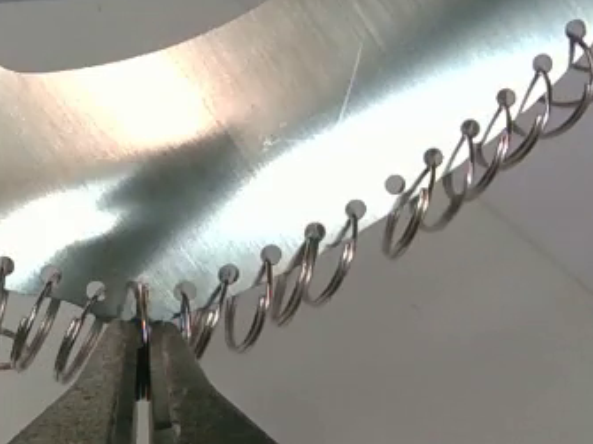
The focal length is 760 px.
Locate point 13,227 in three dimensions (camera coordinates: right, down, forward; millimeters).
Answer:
(-57, 1, 146)

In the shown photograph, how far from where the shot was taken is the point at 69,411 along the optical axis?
9.3 cm

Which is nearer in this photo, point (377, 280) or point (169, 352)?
point (169, 352)

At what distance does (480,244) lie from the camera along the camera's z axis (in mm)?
664

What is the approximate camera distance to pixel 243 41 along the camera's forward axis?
148 mm

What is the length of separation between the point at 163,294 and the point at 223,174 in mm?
26

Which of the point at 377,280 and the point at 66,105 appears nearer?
the point at 66,105

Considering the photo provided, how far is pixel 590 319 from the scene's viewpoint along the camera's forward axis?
64.0 centimetres

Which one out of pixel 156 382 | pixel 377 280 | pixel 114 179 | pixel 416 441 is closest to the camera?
pixel 156 382

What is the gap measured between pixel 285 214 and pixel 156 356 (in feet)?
0.140

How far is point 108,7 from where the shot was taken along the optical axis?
75.3 cm

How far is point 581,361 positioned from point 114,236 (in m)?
0.520

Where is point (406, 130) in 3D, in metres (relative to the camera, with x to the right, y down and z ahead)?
(0.020, -0.017, 0.149)

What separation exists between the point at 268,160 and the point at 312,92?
0.015 meters

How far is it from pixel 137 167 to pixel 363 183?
1.71 inches

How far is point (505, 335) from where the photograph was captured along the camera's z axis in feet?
1.928

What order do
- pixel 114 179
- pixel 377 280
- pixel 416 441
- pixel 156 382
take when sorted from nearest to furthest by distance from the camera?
pixel 156 382, pixel 114 179, pixel 416 441, pixel 377 280

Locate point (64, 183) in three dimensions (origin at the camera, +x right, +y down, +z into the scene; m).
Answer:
(-0.046, -0.008, 0.146)

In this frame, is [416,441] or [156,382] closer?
[156,382]

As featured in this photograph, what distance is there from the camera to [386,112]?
5.87 inches

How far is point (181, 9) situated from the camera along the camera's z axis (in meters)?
0.804

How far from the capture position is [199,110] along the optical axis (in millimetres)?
147

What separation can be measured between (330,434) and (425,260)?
0.678 ft
